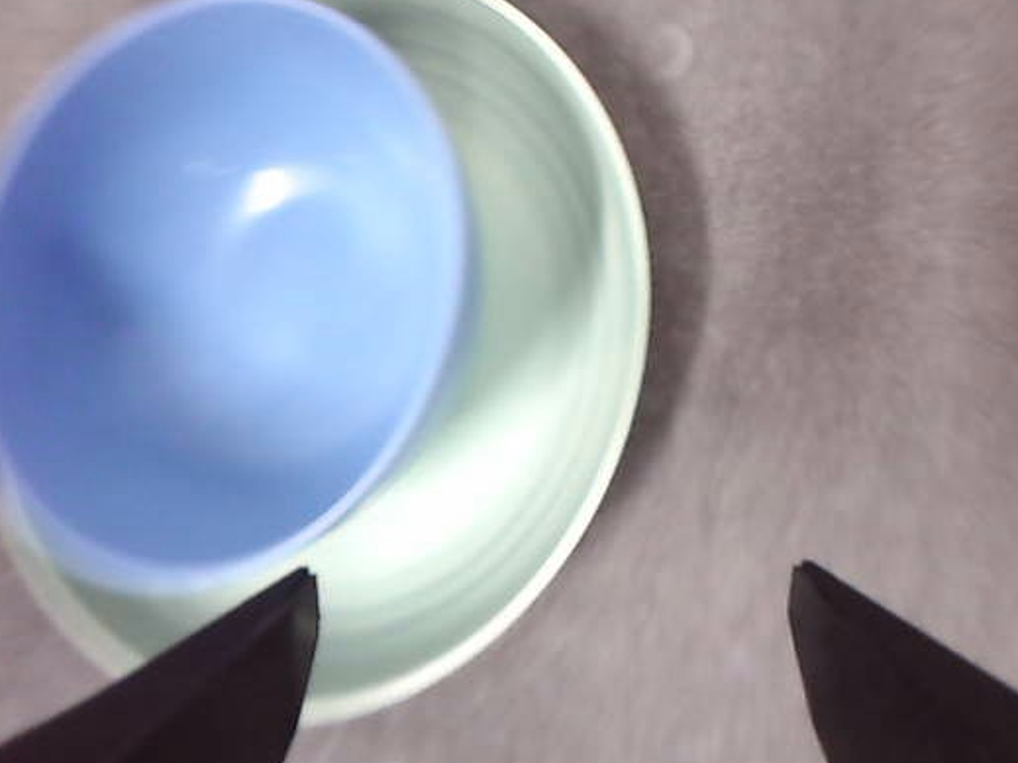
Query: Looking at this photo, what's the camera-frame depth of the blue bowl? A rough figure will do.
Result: 11 inches.
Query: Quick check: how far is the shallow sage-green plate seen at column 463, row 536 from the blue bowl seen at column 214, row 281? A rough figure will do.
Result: It comes to 4 inches.
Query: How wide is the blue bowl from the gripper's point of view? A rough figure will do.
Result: 5 inches, roughly.
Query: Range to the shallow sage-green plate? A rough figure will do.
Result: Depth: 9 inches.
